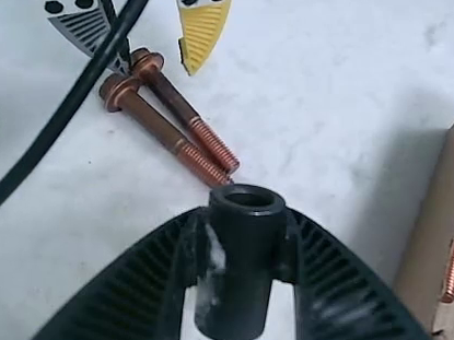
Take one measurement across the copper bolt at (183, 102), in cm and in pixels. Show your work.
Real span ≈ 7.1 cm
Endpoints: (134, 51), (236, 157)
Span in pixels = √((236 − 134)² + (157 − 51)²) = 147 px
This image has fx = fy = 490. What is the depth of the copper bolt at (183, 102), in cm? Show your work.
Distance = focal length × real span / span in pixels = 490 × 7.1 / 147 = 23.7 cm
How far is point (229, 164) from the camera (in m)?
0.219
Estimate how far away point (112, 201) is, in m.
0.203
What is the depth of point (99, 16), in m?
0.192
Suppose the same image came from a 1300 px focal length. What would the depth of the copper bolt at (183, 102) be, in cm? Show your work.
Distance = focal length × real span / span in pixels = 1300 × 7.1 / 147 = 62.8 cm
